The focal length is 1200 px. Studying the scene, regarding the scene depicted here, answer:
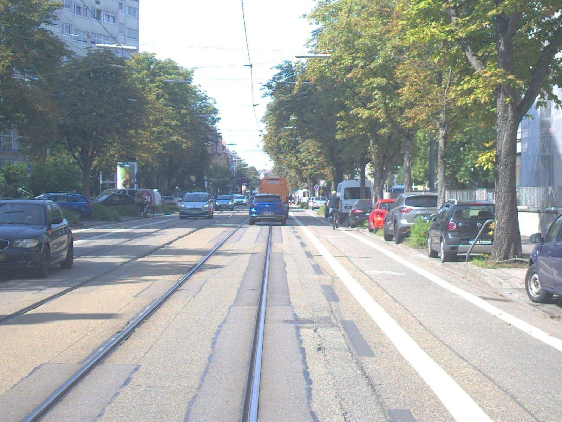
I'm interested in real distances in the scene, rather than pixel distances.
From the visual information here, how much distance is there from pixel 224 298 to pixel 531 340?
18.4 feet

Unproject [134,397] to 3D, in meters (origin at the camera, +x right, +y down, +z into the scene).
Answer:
(-1.12, 1.41, 9.14)

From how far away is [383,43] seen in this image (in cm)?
4360

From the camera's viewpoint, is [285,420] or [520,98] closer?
[285,420]

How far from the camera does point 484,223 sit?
2847cm

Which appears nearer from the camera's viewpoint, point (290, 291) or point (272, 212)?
point (290, 291)

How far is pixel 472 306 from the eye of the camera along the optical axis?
18033 mm

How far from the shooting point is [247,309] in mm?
16423

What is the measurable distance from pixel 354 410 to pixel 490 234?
19.1m

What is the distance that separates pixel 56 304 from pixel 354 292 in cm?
514

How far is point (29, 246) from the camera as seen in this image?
21.5 meters

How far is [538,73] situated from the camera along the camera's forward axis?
24720 mm

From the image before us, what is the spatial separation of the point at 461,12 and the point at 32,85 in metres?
28.5

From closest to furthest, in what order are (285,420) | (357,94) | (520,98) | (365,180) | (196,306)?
(285,420)
(196,306)
(520,98)
(357,94)
(365,180)

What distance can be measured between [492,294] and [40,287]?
7648 millimetres

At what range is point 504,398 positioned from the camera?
372 inches

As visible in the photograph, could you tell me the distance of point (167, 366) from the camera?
1093 cm

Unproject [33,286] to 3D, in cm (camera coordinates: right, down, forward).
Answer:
(-417, 126, 2025)

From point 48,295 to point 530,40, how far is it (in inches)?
439

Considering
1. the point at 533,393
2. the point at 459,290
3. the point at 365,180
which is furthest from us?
the point at 365,180

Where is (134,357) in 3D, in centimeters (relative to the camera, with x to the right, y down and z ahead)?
(-142, 140, 1163)

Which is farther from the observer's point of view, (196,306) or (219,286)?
(219,286)

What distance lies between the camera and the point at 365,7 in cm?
5348
